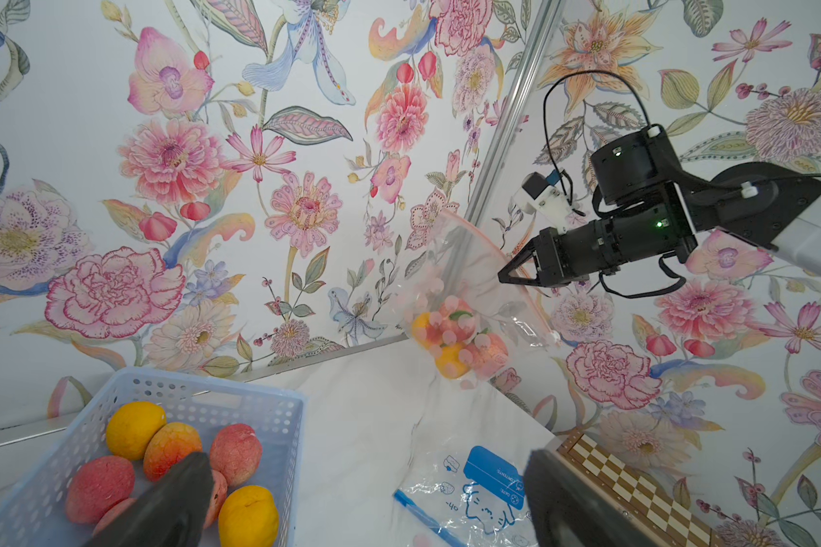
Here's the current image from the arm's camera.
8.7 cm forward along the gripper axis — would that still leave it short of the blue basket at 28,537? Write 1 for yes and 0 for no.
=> 1
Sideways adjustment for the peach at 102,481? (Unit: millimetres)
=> Just about 275 mm to the left.
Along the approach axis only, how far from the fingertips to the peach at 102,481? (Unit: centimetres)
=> Approx. 15.3 cm.
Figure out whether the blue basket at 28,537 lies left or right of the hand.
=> Easy: left.
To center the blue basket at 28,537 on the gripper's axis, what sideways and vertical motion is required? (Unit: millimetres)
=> It's 320 mm to the left and 249 mm down in the gripper's frame.
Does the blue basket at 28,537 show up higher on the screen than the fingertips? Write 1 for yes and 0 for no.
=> 0.
